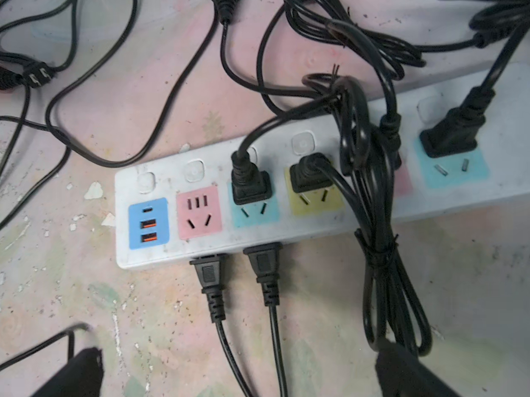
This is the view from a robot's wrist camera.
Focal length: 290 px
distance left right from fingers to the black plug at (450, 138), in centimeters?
right 12.7 centimeters

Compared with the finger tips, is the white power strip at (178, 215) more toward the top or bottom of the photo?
top

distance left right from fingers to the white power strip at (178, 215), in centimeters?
left 4.1 centimeters

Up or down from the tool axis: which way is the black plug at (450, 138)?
up

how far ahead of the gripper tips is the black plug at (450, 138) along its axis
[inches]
4.0 inches

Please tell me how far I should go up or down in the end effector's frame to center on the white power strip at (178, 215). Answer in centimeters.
down 2.4 centimeters

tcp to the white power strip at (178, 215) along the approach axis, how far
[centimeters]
12.4 centimeters

